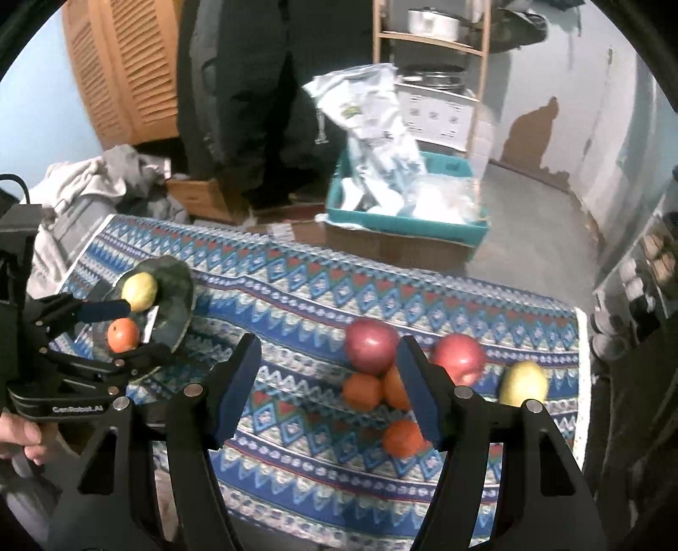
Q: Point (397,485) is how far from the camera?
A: 222 millimetres
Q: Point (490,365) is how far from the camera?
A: 305 millimetres
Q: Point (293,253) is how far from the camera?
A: 413 millimetres
